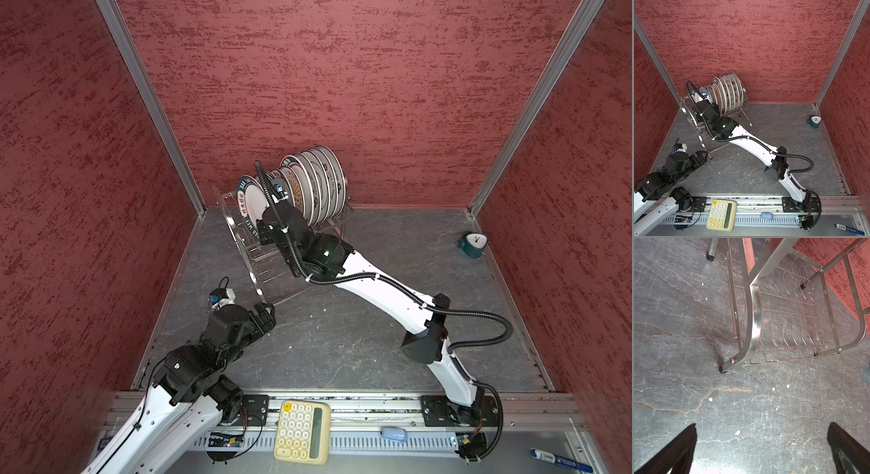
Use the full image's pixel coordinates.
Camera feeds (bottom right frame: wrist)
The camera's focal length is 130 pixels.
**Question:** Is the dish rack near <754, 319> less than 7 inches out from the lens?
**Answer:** Yes.

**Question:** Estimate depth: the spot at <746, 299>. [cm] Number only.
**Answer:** 14.8

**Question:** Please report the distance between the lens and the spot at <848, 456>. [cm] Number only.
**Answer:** 6.9

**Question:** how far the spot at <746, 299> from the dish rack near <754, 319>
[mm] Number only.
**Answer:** 25

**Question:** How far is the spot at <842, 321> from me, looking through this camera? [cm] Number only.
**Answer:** 56.7

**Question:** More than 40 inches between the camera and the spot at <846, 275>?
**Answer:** No.

